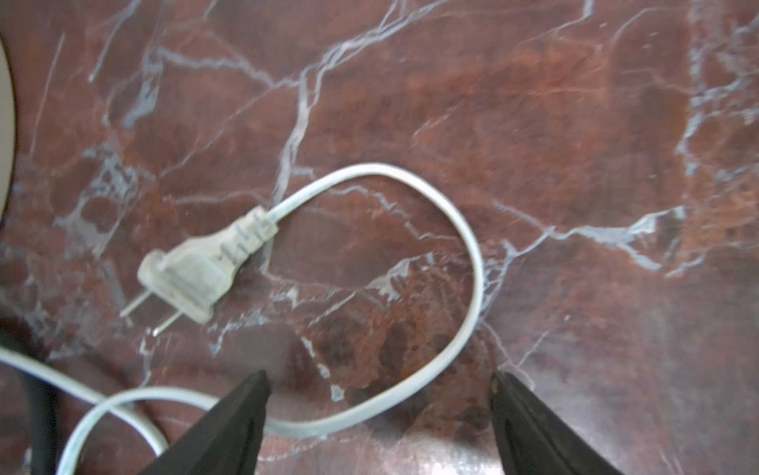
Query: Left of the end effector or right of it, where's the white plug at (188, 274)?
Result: Left.
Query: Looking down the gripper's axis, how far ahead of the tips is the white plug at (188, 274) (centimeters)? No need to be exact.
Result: 2 centimeters.
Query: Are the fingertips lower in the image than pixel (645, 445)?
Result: No.
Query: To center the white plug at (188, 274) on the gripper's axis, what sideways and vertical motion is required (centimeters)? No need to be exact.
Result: 7 centimeters left, 3 centimeters up.
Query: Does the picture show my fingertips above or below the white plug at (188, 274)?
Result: Below.
